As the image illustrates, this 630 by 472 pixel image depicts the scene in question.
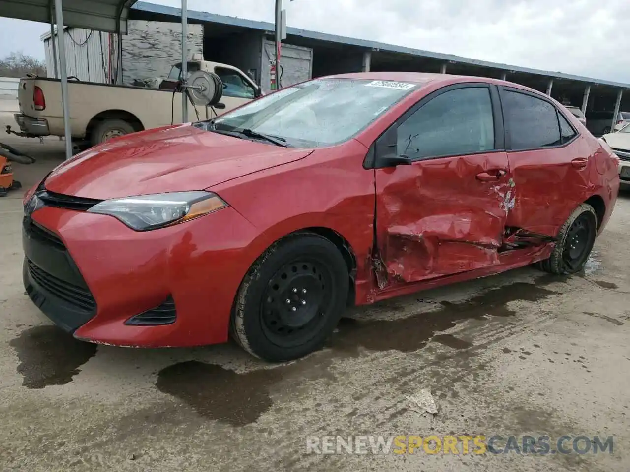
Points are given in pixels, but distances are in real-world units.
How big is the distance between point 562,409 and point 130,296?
217 cm

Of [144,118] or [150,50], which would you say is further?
[150,50]

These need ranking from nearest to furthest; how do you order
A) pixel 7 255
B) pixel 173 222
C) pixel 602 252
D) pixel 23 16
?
pixel 173 222
pixel 7 255
pixel 602 252
pixel 23 16

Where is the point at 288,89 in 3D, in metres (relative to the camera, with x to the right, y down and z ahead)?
(-0.21, -1.14, 3.80)

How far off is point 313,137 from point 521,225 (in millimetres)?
1847

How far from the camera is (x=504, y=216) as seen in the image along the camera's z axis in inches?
138

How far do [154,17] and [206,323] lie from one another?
13.0 metres

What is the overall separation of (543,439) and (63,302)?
2351mm

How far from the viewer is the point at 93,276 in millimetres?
2174

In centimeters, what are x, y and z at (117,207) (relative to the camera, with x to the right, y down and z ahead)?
(-90, -13, 224)

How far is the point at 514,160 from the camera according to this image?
3.55 m

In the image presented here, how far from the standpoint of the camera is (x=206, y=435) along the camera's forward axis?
2092 millimetres

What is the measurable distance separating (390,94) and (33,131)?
6.87 m

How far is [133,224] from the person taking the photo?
2.19 m

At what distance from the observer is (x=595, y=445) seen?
2.21 meters

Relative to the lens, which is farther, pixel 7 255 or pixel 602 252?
pixel 602 252

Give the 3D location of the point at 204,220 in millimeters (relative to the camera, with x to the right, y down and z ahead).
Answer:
(-500, -72, 2215)

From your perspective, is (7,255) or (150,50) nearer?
(7,255)

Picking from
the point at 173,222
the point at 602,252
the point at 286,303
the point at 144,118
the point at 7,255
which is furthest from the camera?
the point at 144,118

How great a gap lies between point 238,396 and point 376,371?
77 cm

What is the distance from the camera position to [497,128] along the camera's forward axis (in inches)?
138

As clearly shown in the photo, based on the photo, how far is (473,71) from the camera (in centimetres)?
2256

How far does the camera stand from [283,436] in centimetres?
212
